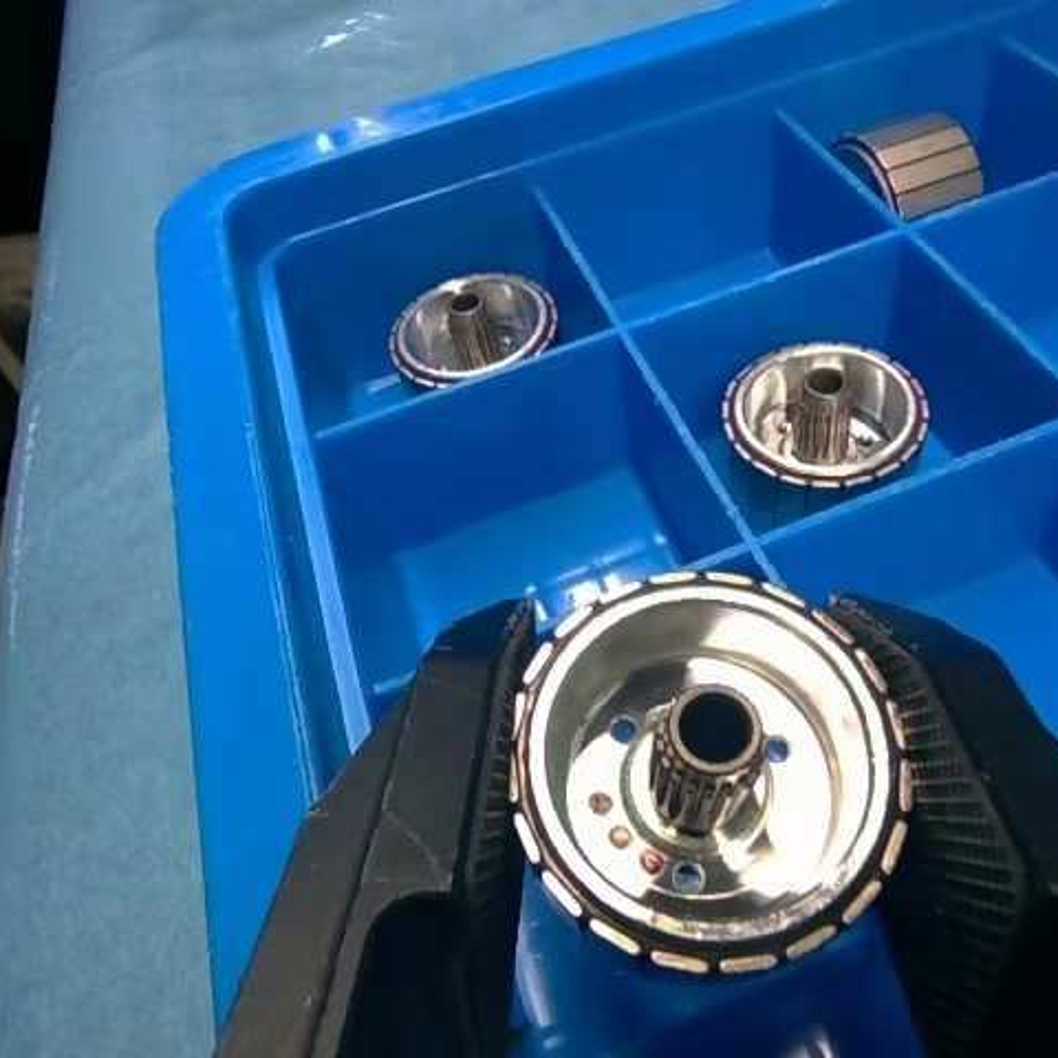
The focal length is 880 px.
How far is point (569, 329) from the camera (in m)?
0.182
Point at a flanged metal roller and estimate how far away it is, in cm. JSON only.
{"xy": [713, 781], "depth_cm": 7.5}
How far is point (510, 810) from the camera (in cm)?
7.7
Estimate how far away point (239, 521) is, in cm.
12.1
